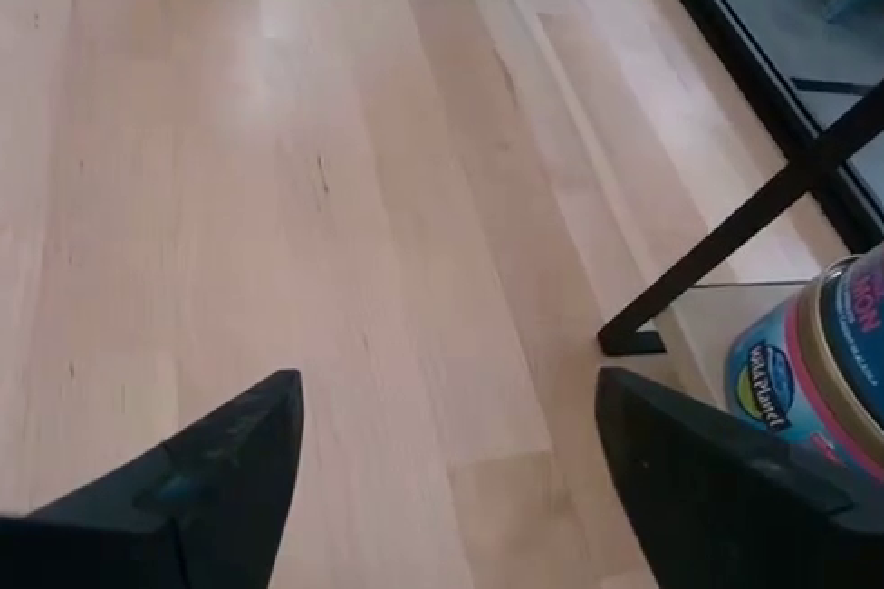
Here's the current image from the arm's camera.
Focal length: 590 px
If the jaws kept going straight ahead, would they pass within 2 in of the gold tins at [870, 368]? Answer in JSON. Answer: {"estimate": false}
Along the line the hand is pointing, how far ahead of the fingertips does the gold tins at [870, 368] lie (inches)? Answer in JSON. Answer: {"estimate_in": 1.9}
